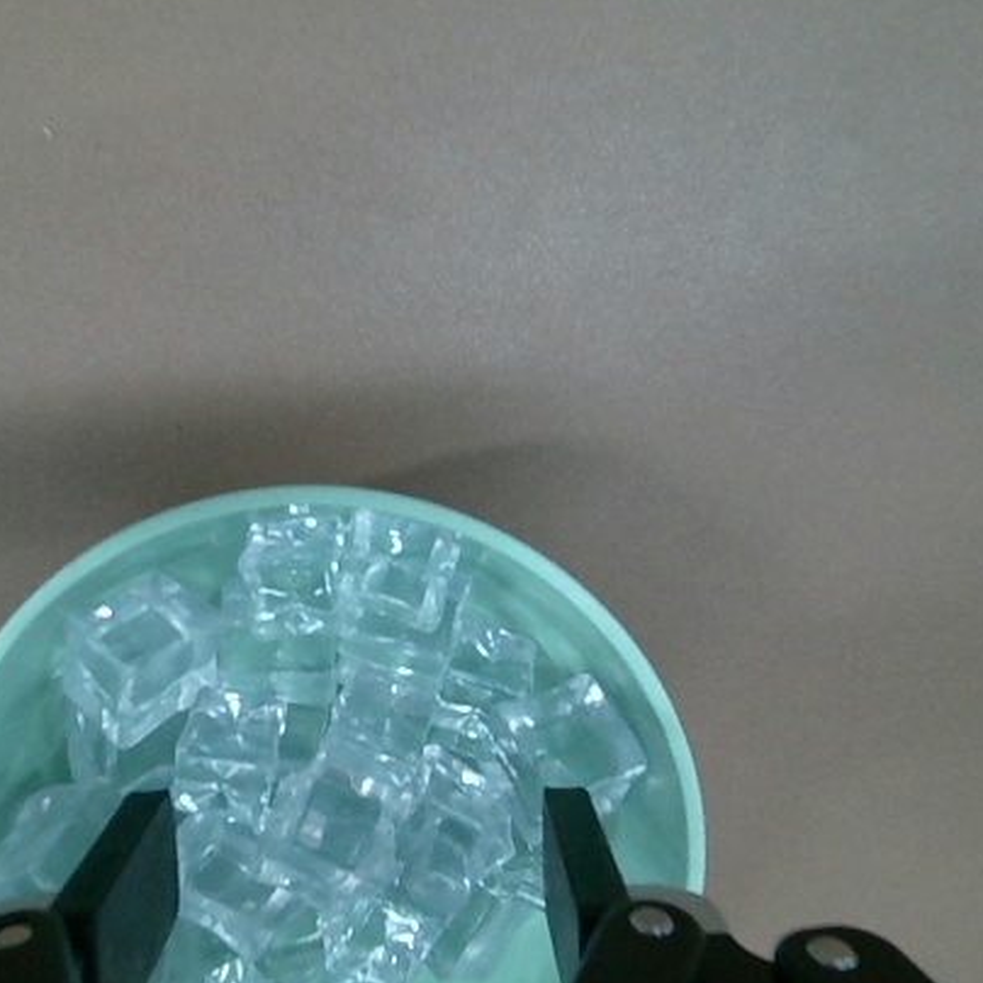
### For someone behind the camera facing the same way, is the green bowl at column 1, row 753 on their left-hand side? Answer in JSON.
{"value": "yes"}

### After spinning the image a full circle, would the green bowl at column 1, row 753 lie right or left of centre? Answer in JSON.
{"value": "left"}

